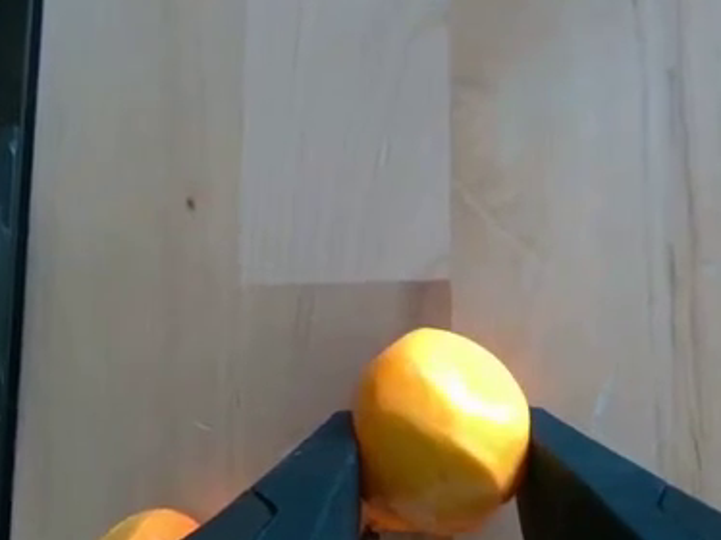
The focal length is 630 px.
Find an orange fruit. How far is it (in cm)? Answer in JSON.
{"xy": [440, 427], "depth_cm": 8.8}
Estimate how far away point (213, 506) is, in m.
0.12
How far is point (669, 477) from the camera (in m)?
0.11
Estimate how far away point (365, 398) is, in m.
0.09
